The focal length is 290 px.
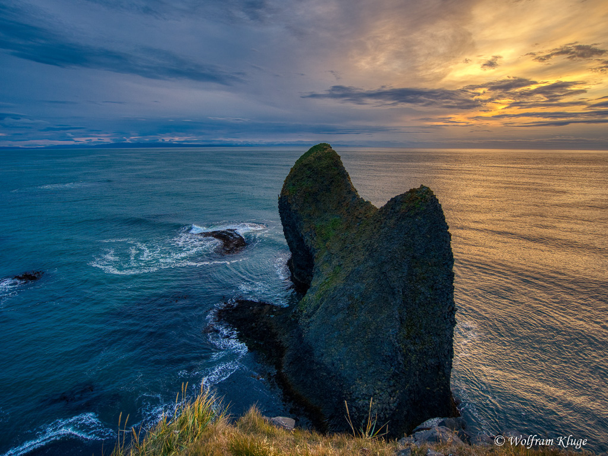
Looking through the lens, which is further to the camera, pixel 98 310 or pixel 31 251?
pixel 31 251

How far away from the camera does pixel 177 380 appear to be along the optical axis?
1725cm

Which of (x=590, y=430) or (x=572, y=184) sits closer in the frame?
(x=590, y=430)

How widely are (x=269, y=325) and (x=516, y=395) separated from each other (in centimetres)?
1563

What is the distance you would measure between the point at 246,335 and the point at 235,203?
4155cm

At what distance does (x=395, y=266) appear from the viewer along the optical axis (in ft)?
53.1

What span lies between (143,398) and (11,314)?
638 inches

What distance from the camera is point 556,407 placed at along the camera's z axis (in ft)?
51.9

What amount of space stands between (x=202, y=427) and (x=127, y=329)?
16765 mm

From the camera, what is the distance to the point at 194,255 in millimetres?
34397

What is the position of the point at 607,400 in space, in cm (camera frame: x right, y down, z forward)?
(1655, 943, 1605)

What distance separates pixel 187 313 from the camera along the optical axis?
2366 centimetres

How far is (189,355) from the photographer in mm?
19300

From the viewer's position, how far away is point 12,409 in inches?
597

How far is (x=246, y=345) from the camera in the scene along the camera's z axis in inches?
793

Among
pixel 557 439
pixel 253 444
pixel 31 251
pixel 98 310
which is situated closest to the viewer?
pixel 253 444

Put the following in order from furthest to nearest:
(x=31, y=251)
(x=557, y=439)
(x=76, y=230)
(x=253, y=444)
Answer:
(x=76, y=230)
(x=31, y=251)
(x=557, y=439)
(x=253, y=444)

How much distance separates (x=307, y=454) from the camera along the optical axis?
7.25 meters

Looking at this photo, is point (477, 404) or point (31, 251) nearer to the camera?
point (477, 404)

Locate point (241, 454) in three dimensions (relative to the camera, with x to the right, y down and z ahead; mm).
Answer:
(-1566, 5716, 7248)

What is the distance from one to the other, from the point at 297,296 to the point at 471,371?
13738mm

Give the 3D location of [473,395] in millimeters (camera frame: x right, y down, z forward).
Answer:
(9625, 9501, 16559)

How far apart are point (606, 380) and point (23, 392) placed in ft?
111
